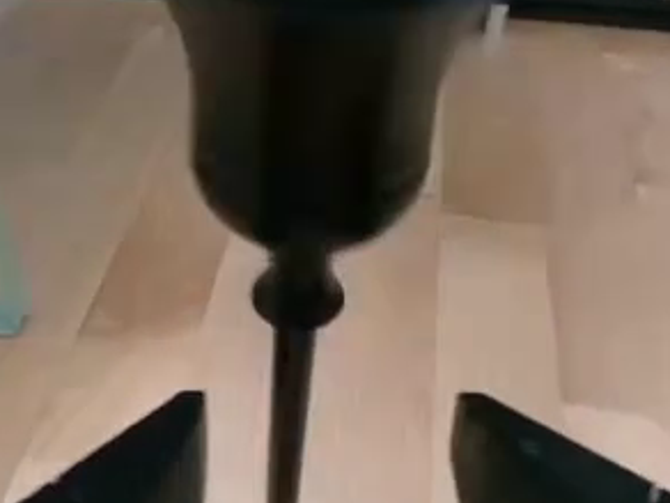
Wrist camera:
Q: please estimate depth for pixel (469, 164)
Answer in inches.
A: around 15.1 inches
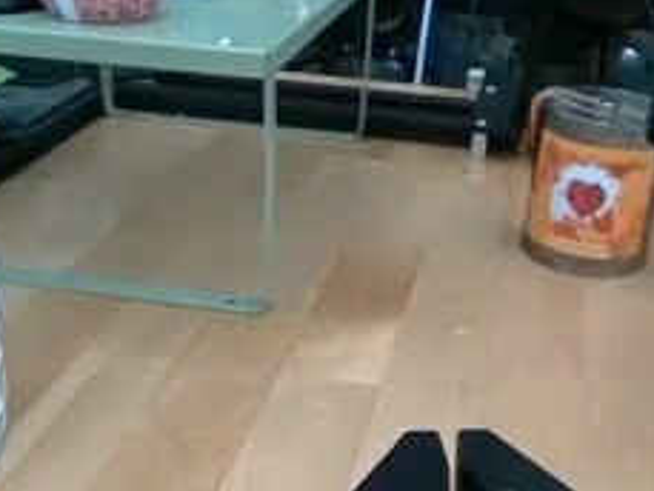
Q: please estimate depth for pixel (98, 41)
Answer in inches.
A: around 16.5 inches
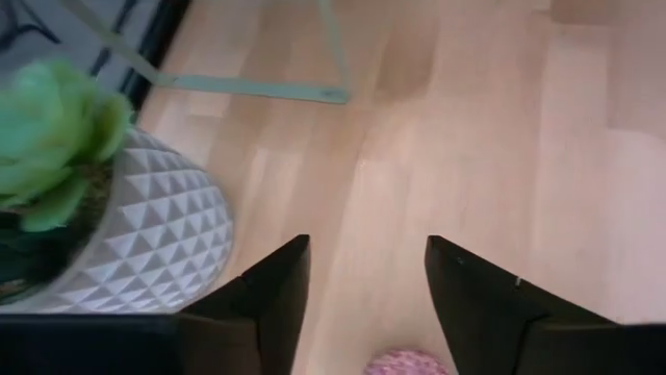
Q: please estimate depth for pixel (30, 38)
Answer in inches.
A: around 69.1 inches
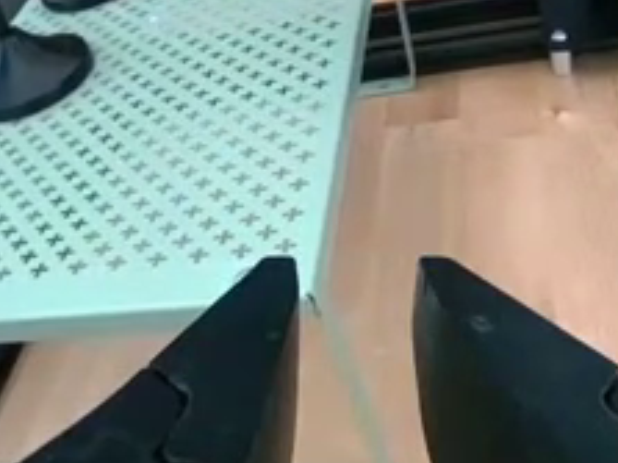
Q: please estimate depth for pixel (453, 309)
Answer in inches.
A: around 3.6 inches
